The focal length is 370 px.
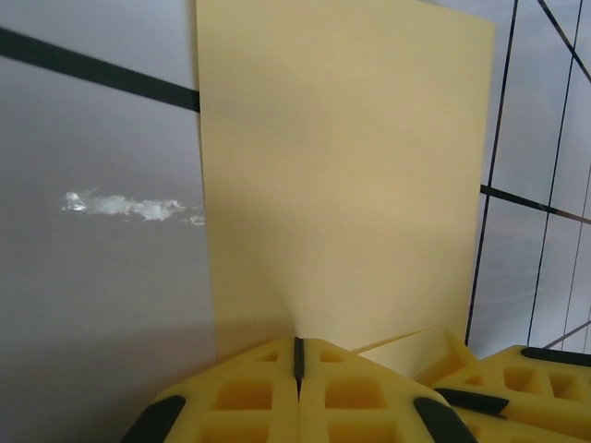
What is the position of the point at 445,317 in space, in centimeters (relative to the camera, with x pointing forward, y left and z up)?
(15.2, -6.4, -4.0)

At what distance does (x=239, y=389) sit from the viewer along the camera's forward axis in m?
0.071

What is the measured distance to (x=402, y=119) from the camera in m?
0.116

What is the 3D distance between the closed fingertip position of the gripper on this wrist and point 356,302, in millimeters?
27

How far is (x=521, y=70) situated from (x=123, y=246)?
19.6 centimetres

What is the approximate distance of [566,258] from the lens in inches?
10.99

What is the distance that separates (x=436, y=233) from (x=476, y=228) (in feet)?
0.120

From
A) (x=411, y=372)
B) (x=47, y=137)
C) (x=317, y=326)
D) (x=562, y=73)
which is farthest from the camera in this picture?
(x=562, y=73)

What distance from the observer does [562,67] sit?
21.8 centimetres

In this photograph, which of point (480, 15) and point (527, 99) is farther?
point (527, 99)

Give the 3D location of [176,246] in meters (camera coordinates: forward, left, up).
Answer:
(0.072, 0.023, -0.005)

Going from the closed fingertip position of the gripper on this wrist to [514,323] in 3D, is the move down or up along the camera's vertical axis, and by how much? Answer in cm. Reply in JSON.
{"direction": "down", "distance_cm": 2.5}

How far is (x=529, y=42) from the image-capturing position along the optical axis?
7.06 inches

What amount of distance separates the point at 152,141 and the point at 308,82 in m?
0.042

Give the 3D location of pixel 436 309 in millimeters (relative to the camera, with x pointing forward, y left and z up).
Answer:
(146, -57, -34)

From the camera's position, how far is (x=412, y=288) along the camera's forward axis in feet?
0.432

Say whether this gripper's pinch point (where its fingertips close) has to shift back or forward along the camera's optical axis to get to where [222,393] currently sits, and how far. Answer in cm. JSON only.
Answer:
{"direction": "back", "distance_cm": 2.5}

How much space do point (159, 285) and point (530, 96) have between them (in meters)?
0.206

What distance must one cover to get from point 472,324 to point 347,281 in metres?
0.099

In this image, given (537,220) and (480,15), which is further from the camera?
(537,220)

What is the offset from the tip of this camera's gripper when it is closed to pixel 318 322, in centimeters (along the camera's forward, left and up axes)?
(0.8, -0.5, 0.7)

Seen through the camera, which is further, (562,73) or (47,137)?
(562,73)

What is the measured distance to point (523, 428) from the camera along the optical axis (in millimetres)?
100

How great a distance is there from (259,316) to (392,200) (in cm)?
5.8

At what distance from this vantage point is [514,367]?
12.2 centimetres

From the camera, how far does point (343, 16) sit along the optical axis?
0.094 m

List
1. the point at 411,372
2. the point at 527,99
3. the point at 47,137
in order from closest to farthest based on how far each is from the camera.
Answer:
1. the point at 47,137
2. the point at 411,372
3. the point at 527,99
